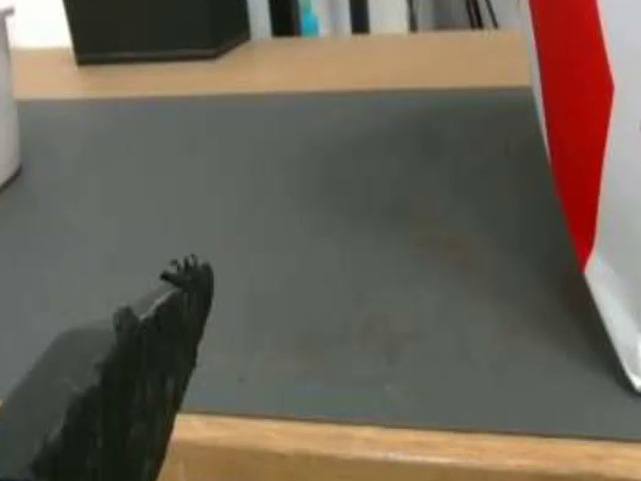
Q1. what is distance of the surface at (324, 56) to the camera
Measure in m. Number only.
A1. 0.760

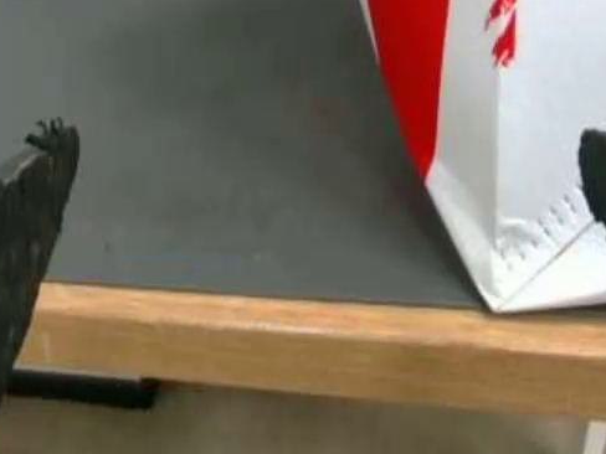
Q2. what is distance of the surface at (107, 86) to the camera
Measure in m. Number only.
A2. 0.390

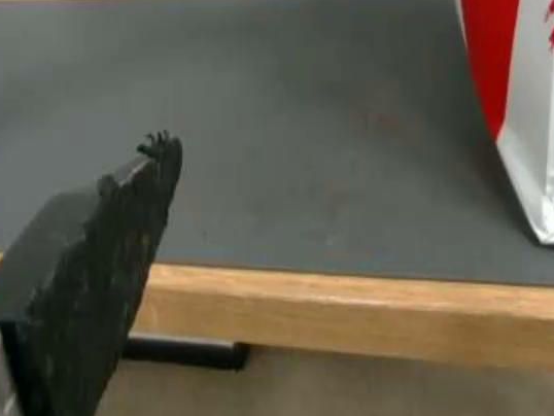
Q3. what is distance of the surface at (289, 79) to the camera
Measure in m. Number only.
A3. 0.415

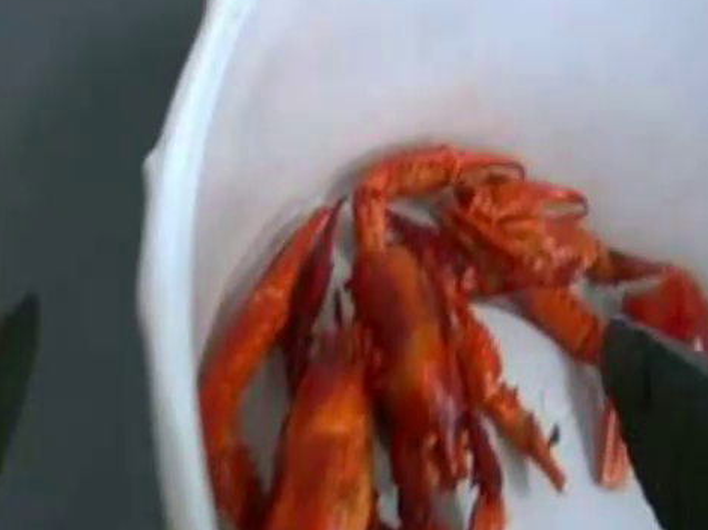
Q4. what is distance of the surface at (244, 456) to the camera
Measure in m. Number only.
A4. 0.188

